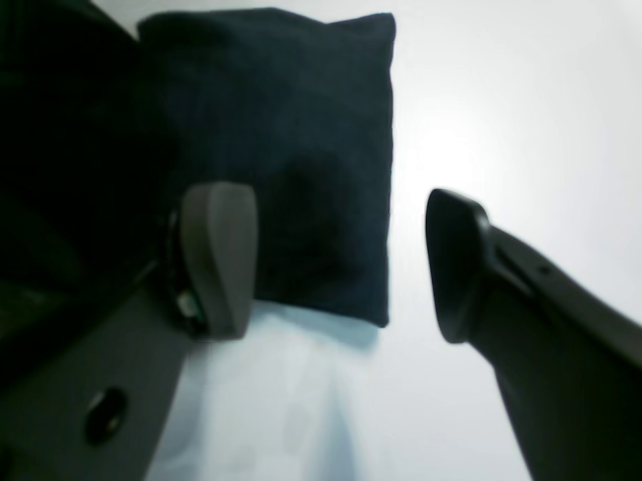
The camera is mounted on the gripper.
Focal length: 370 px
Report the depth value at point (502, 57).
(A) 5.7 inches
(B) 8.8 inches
B
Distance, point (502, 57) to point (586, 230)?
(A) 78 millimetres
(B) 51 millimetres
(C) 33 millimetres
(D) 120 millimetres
D
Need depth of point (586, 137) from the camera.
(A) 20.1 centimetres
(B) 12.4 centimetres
A
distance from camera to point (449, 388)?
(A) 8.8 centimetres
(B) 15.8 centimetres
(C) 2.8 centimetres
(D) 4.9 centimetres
B
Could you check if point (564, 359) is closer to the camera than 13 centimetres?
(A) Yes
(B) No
A
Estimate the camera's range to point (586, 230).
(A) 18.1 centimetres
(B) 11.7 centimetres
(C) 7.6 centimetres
A
